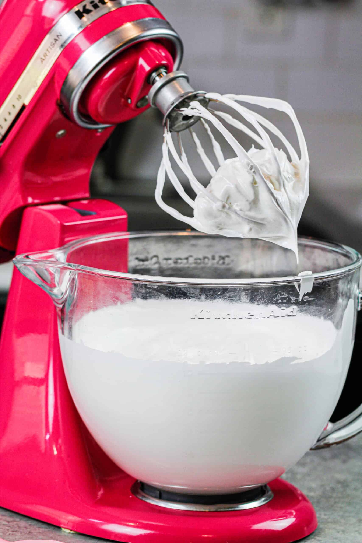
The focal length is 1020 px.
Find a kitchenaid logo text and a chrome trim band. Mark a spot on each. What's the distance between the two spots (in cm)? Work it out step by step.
Kitchenaid logo text: at (247, 314), depth ≈ 72.2 cm
Chrome trim band: at (204, 507), depth ≈ 78.3 cm
Difference in the image plane ≈ 15.4 cm
Depth difference = 78.3 − 72.2 = 6.1 cm
Distance = √(difference in the image plane² + depth difference²) = √(15.4² + 6.1²) = 16.6 cm
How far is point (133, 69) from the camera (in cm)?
77.4
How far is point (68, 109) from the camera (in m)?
0.792
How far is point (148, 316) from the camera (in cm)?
73.0
